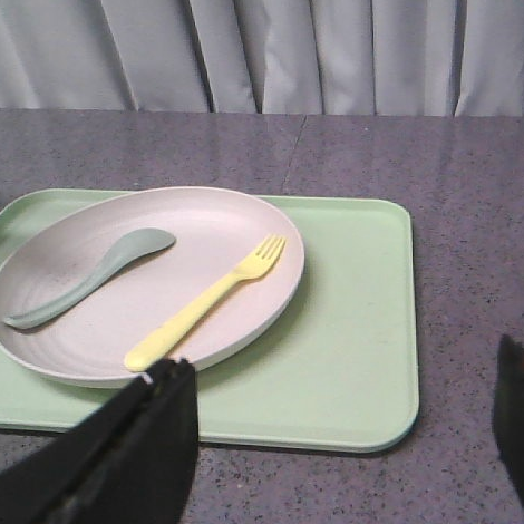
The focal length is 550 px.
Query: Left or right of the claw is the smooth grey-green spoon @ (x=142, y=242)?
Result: left
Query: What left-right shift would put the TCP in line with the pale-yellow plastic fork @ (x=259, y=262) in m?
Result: left 0.064 m
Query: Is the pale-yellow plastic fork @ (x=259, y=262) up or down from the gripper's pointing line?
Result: down
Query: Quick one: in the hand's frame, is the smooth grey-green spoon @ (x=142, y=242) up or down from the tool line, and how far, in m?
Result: down 0.089 m
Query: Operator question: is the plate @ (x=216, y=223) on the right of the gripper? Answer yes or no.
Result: no
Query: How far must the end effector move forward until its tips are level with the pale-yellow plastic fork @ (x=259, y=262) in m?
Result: 0.312 m
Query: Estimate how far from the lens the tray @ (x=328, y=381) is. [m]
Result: 0.354 m
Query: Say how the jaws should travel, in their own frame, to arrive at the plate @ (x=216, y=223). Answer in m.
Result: left 0.108 m, down 0.085 m, forward 0.370 m
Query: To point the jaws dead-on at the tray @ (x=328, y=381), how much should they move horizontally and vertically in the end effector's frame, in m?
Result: left 0.006 m, down 0.137 m
